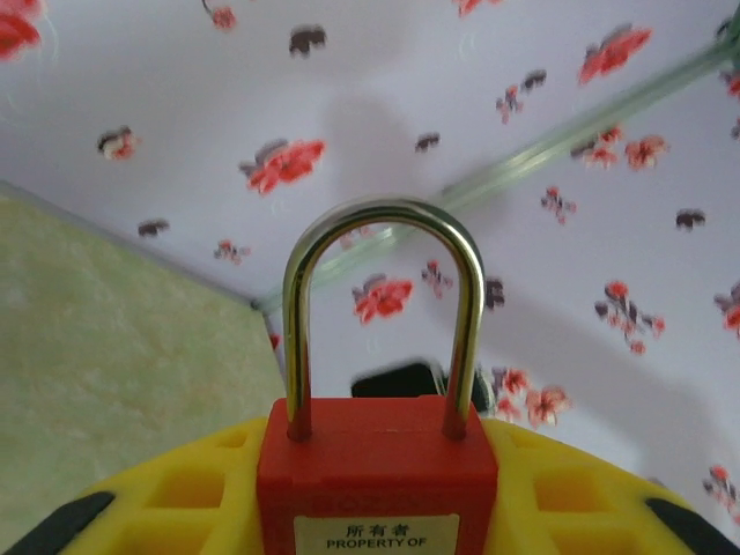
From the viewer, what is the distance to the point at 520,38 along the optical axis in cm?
59.2

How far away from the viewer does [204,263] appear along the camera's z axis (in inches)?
28.30

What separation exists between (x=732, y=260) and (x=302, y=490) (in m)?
0.839

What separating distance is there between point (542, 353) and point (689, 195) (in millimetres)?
350

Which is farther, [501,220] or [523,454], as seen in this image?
[501,220]

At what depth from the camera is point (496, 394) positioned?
0.727m

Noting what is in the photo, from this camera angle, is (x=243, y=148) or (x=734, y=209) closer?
(x=243, y=148)

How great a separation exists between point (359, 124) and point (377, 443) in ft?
1.922

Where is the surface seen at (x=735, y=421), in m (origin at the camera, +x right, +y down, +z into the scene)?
(0.507, 0.200, 0.623)

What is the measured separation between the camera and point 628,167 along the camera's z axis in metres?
0.772

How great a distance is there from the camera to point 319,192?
69.3 centimetres

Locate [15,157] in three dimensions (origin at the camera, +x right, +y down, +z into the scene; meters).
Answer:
(-0.355, -0.119, 0.450)

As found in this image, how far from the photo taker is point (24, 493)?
32.0cm

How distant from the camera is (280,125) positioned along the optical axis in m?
0.556

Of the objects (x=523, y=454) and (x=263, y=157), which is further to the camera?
(x=263, y=157)

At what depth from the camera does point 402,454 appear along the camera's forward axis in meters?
0.066

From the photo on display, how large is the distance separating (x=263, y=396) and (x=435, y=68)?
20.90 inches

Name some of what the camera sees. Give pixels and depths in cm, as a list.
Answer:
- steel shackle [380, 213]: 6.2 cm
- red padlock [370, 481]: 6.2 cm
